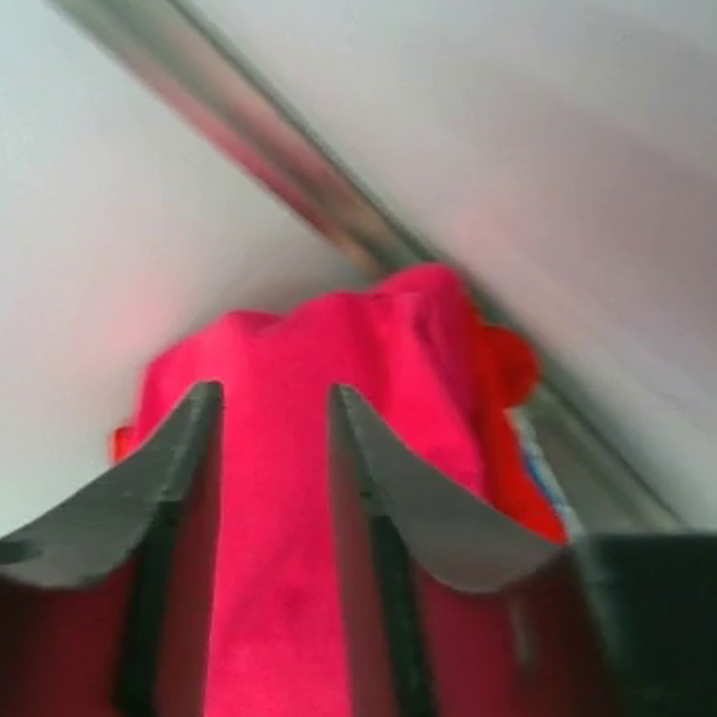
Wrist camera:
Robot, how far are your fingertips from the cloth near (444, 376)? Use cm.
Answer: approx. 19.9 centimeters
